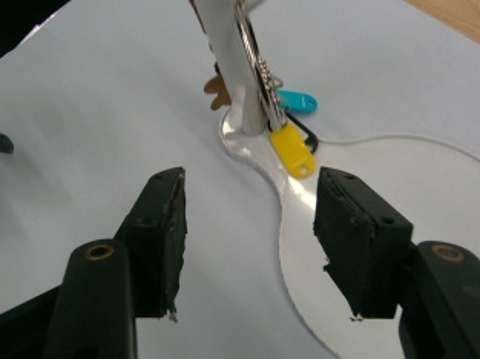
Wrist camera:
Q: Distance between the yellow tag at column 293, row 151 and the teal tag at column 298, row 102 please
(Unit: mm) No need to be exact.
A: 48mm.
Q: Teleop here, how wide is the yellow tag at column 293, row 151 so I can set the jaws? (Unit: mm) No need to be exact.
A: 23mm.
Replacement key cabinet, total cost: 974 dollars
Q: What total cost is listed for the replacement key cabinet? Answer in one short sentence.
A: The listed total cost is 974 dollars.
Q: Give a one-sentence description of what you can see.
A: My two black gripper fingers are spread apart above a white surface, with a glossy white stand ahead that has metal rings and yellow and teal tags hanging by it.
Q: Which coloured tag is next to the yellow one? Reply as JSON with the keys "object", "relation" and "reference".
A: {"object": "teal tag", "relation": "next to", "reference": "yellow tag"}
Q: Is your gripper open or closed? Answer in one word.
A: Open
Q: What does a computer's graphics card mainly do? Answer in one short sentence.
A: It produces the images that are shown on the screen.
